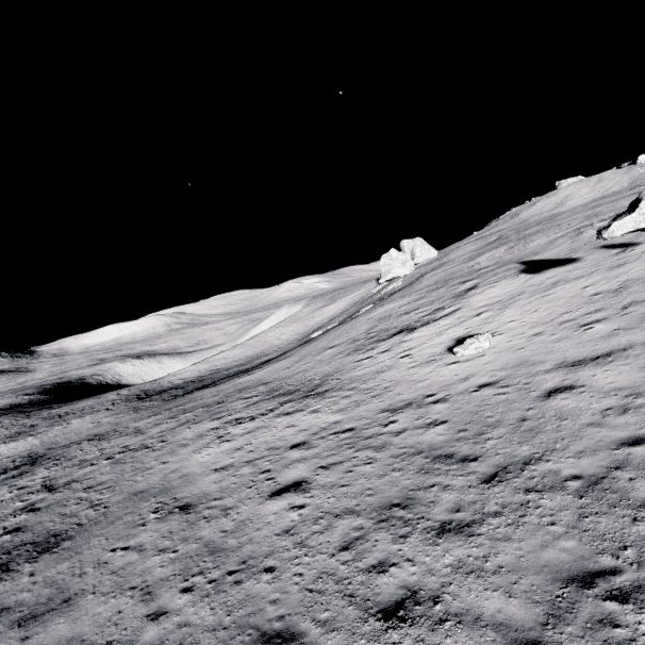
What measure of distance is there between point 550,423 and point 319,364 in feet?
60.0

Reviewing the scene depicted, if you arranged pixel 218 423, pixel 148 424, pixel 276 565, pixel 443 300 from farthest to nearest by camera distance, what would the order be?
pixel 148 424
pixel 443 300
pixel 218 423
pixel 276 565

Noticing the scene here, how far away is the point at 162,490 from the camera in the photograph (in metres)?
15.6

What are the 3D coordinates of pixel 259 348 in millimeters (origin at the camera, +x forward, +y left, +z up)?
(70276, 13022, -5500)

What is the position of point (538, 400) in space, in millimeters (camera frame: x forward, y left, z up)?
(11300, -7212, -2636)

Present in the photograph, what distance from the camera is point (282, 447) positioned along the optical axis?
15387 millimetres

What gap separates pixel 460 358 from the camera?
1698 cm

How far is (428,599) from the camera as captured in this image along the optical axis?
21.3ft

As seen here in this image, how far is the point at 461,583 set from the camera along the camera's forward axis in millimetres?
6546

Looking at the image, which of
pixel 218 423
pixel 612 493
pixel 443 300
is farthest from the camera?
pixel 443 300

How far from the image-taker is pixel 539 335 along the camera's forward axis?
1565cm

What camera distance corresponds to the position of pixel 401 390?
1636cm

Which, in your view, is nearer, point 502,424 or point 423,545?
point 423,545

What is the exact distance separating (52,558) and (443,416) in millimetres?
15598

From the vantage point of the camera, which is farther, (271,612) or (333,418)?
(333,418)

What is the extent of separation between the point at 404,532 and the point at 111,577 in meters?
9.32

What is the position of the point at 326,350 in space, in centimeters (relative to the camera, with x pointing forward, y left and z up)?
(3043, -35, -258)

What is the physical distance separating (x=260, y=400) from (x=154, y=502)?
403 inches

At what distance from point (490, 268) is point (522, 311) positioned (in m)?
14.8

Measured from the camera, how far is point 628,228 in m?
16.5

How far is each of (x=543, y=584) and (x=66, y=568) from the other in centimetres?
1463

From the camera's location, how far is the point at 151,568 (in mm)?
10319

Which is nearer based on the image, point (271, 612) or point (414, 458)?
point (271, 612)
